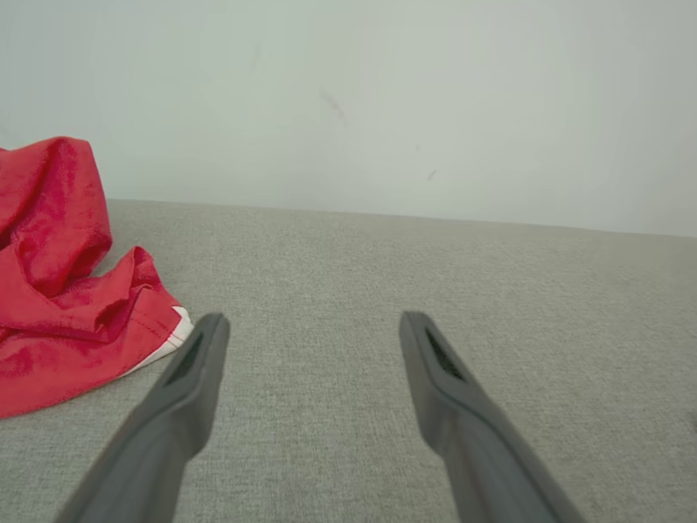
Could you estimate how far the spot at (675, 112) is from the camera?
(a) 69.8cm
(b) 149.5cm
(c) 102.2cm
a

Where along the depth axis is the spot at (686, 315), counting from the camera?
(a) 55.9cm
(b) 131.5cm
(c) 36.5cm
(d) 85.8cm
c

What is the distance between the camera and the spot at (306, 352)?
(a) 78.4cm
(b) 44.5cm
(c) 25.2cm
c

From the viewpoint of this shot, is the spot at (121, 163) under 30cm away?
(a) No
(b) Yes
a

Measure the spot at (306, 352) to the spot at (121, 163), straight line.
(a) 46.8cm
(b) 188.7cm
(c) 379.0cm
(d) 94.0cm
a

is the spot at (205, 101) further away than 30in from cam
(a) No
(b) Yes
a

